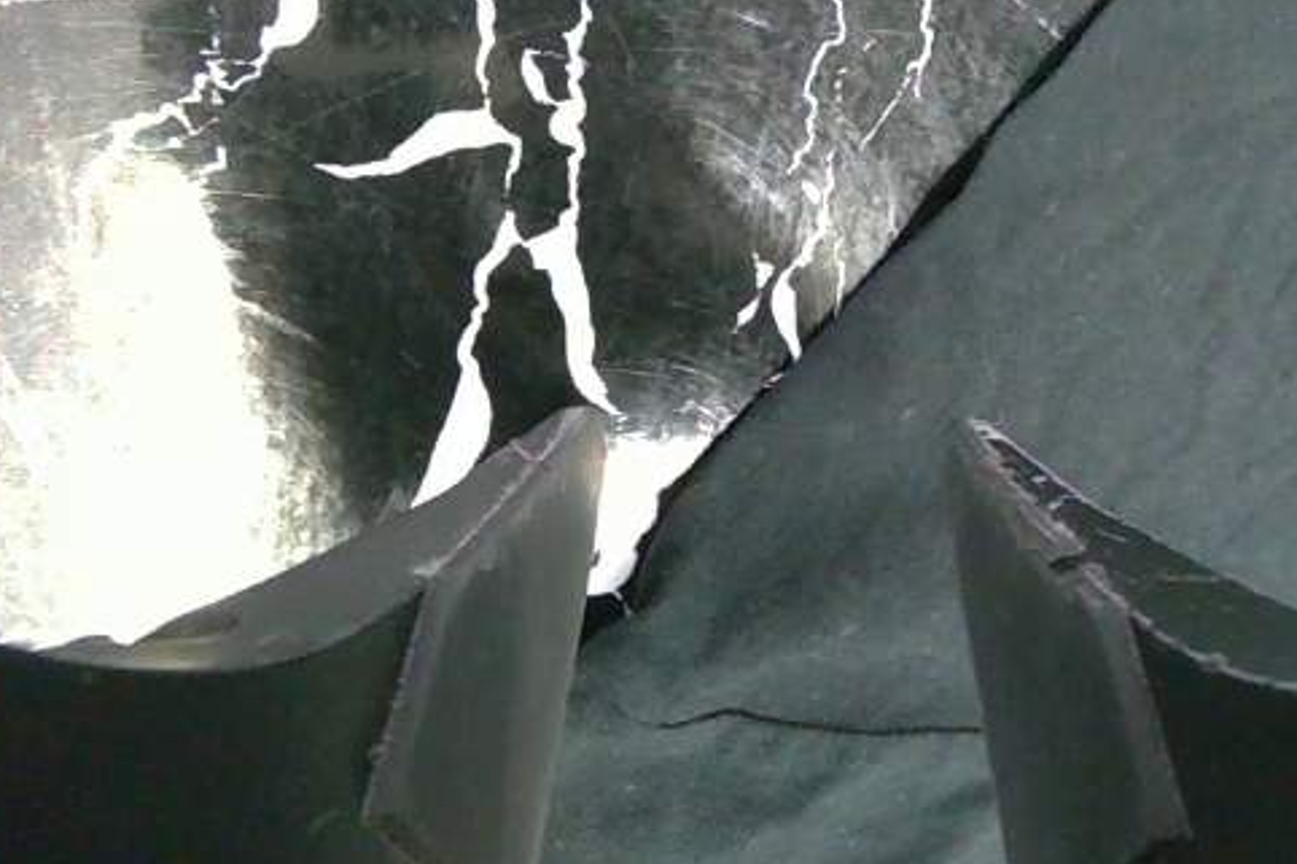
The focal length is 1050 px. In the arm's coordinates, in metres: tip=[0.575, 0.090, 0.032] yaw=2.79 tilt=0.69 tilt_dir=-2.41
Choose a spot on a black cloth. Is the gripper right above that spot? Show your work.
Black cloth: pixel (1284, 275)
Spot straight below the gripper: (743, 407)
Offset right in the image: about 0.102 m
Offset up in the image: about 0.014 m
Image right, in the arm's axes = (cos(yaw), sin(yaw)) = (cos(2.79), sin(2.79)) = (-0.939, 0.344)
Image up, in the arm's axes = (-sin(yaw), cos(yaw)) = (-0.344, -0.939)
Move = offset right * image right + offset up * image up = 0.102 * (-0.939, 0.344) + 0.014 * (-0.344, -0.939) = (-0.101, 0.022) m
New position = tip + move = (0.575, 0.090) + (-0.101, 0.022) = (0.474, 0.112) m
Length of the move = sqrt((-0.101)^2 + 0.022^2) = 0.103 m
Lined up (within 0.02 m)? 0.103 >= 0.02, so no
